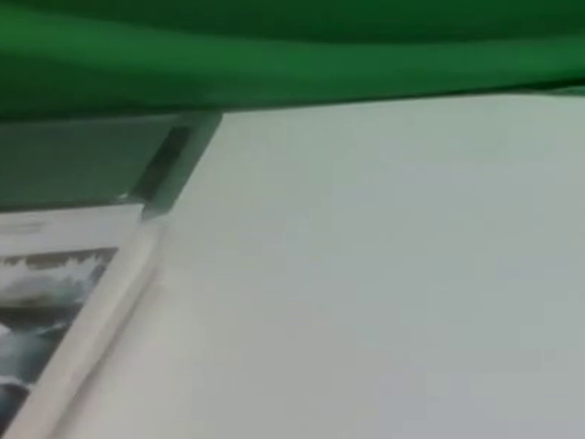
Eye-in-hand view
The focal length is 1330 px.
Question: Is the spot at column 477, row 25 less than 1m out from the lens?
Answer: yes

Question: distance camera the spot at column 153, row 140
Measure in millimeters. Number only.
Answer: 665

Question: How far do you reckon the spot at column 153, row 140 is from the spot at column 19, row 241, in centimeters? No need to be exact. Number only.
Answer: 15

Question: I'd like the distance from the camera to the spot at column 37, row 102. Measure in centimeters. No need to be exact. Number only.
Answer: 71

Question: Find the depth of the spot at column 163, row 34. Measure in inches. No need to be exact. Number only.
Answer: 27

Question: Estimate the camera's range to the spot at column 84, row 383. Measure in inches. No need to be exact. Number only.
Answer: 19

